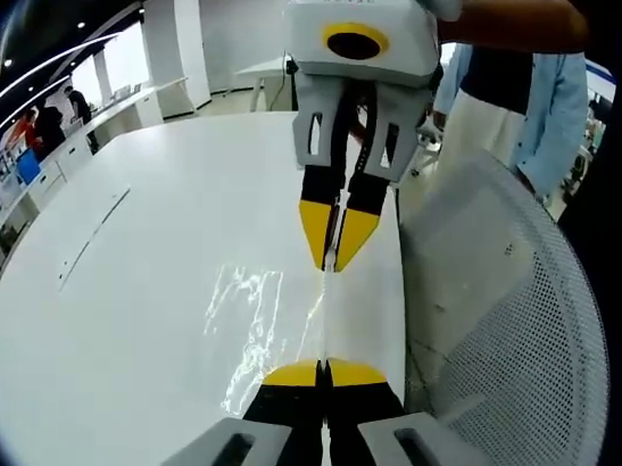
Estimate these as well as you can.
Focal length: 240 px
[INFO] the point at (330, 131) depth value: 5 inches
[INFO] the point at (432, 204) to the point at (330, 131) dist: 9 inches
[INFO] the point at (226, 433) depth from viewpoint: 2 inches
